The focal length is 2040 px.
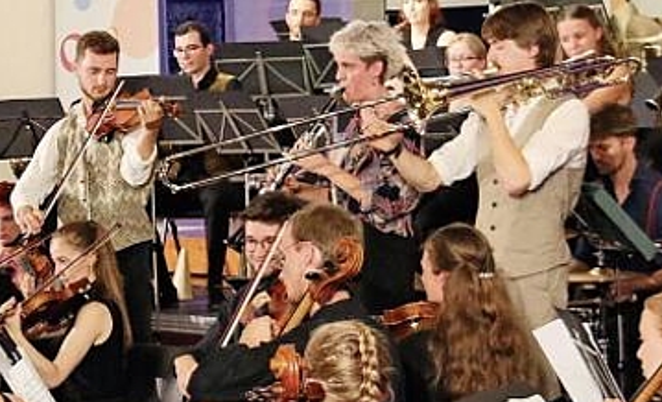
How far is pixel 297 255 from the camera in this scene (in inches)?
203

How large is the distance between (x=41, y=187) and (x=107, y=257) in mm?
966

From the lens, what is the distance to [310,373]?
3.71 metres

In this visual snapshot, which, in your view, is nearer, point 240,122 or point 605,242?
point 605,242

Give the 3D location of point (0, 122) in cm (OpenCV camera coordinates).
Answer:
(-139, -33, 861)

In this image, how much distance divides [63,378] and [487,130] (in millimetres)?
1352

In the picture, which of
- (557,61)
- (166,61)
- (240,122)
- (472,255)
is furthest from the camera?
(166,61)

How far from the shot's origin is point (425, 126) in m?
6.42

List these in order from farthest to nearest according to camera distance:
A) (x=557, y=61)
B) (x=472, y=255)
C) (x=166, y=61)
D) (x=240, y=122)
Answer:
(x=166, y=61) → (x=240, y=122) → (x=557, y=61) → (x=472, y=255)

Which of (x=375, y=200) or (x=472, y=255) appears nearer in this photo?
(x=472, y=255)

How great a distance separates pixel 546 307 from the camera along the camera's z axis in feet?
18.6

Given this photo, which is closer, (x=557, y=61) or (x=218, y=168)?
(x=557, y=61)

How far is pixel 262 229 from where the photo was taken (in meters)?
5.89

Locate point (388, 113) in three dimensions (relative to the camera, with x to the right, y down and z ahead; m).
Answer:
(0.17, -0.26, 6.05)

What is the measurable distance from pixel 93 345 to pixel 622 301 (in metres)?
1.72

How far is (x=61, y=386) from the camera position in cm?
572

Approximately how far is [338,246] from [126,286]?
165 cm

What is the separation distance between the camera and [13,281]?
6.35m

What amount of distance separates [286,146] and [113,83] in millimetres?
1170

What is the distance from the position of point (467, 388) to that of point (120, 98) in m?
2.39

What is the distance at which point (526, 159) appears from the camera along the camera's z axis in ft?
18.3

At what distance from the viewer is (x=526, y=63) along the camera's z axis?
18.5ft

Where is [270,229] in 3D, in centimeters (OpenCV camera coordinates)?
(-17, 8, 587)
